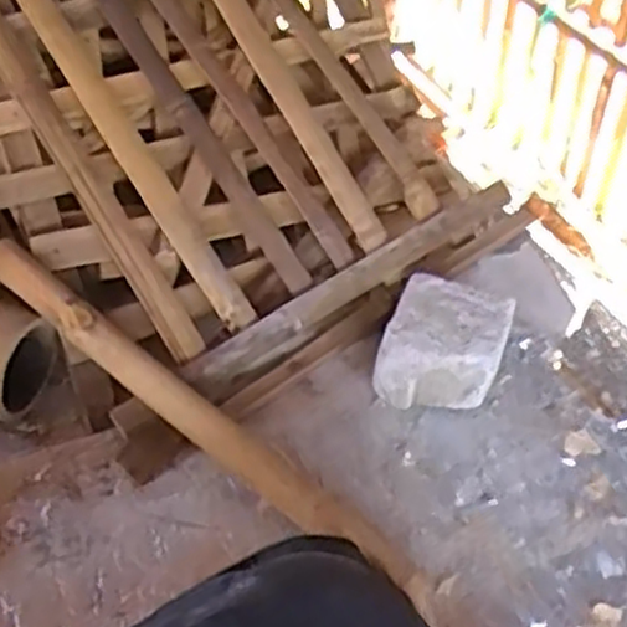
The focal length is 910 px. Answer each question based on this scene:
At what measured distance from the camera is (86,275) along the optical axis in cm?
94.9

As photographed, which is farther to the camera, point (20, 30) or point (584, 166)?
point (584, 166)

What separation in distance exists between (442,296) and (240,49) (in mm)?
374

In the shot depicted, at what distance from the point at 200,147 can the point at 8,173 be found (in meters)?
0.207

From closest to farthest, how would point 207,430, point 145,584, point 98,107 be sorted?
point 145,584
point 207,430
point 98,107

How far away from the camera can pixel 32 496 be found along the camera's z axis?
853 millimetres

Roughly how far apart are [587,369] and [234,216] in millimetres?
419

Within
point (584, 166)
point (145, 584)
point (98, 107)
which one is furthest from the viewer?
point (584, 166)

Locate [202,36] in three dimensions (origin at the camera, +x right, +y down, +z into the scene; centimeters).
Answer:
(-13.1, -32.8, 105.9)

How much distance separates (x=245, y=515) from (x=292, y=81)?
512 millimetres

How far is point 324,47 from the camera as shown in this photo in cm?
108.5

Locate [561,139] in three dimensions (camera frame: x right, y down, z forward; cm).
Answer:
(56.8, -40.0, 208.5)

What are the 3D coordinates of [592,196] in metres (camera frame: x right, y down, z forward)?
(0.631, -0.266, 2.067)

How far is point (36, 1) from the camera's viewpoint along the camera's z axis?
97.7cm

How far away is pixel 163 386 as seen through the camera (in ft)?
2.924

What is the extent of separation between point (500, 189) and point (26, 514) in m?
0.625

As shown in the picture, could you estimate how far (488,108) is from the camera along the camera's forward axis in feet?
7.923

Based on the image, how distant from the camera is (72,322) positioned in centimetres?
85.8

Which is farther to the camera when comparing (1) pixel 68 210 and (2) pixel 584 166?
(2) pixel 584 166

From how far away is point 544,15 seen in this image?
1.969 m

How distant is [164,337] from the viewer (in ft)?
2.969

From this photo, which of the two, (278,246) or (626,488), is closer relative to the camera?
(626,488)

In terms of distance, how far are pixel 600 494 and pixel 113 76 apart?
674 millimetres
